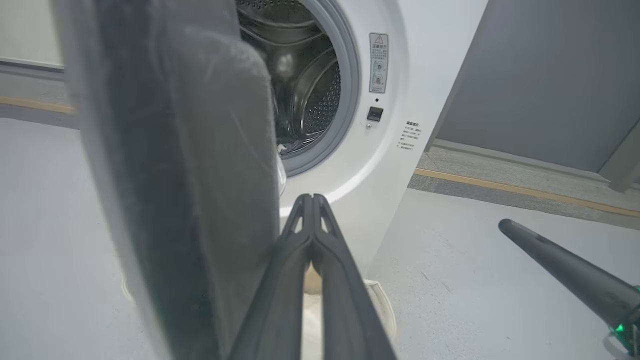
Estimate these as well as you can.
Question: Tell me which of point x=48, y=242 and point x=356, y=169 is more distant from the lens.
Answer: Point x=48, y=242 is farther.

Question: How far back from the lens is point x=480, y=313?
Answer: 677 millimetres.

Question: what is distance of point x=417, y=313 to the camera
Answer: The camera is 649 millimetres from point x=417, y=313.

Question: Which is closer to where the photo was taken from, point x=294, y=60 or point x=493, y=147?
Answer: Going with point x=294, y=60.

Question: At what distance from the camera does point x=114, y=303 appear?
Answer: Roughly 544 millimetres.

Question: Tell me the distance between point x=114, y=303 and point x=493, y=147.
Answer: The distance is about 1671 millimetres.

